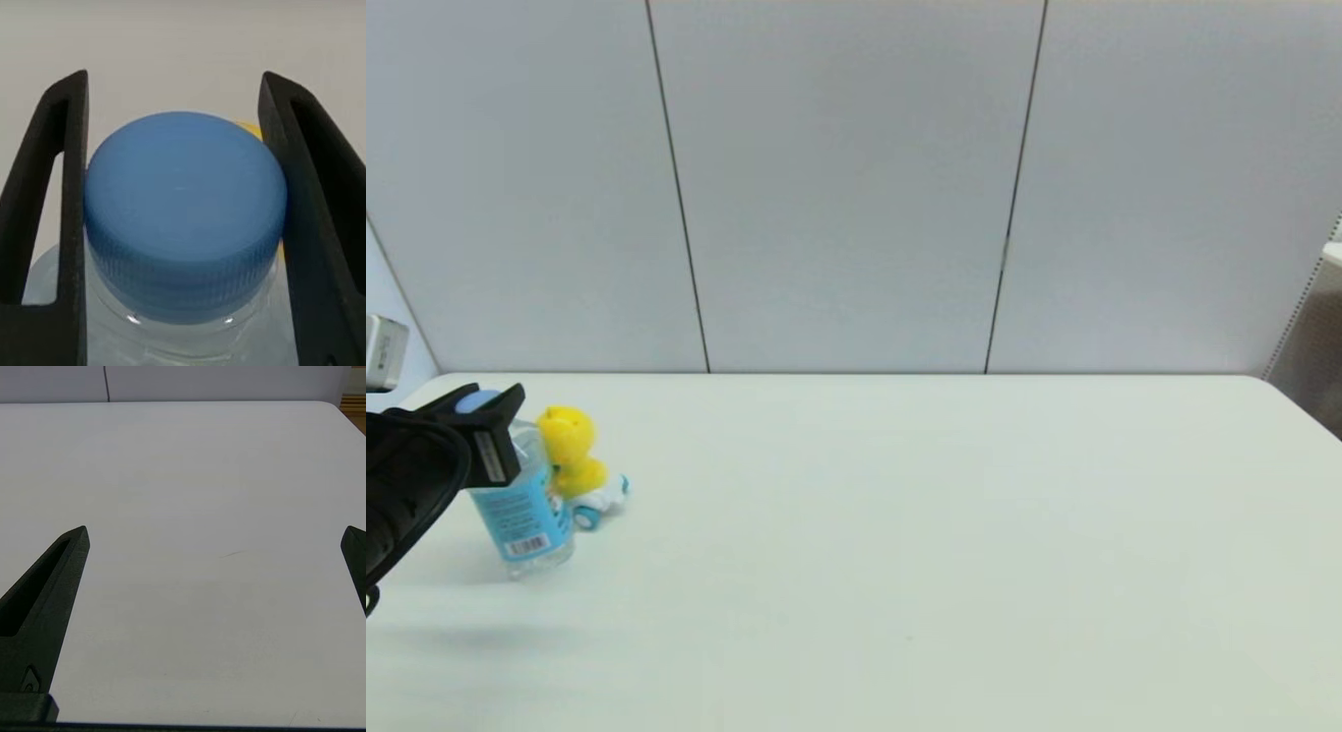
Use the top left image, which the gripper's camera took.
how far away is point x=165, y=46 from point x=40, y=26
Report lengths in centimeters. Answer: About 8.3 cm.
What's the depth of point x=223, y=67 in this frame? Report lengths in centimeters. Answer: About 39.3 cm.
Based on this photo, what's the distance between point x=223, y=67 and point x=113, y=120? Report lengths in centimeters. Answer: About 7.9 cm.
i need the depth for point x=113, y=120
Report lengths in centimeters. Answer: About 36.2 cm.
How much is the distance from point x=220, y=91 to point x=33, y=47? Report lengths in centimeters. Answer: About 12.0 cm.
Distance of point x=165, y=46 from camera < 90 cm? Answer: Yes.
